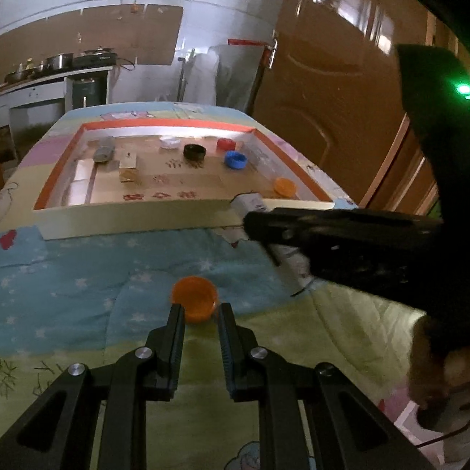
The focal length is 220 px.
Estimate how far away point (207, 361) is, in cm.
12.4
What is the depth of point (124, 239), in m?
0.174
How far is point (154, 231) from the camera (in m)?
0.184
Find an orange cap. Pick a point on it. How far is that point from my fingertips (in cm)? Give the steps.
Where the fingertips would meet: pixel (202, 310), depth ~ 13.1 cm
Orange cap: pixel (196, 294), depth ~ 14.3 cm
Forward = object depth - fingertip depth = 14.3 - 13.1 = 1.2 cm
Right of the fingertips ~ -0.4 cm
Down from the fingertips ~ -0.8 cm
Distance = sqrt(forward**2 + right**2 + down**2) = sqrt(1.2**2 + (-0.4)**2 + (-0.8)**2) = 1.5 cm
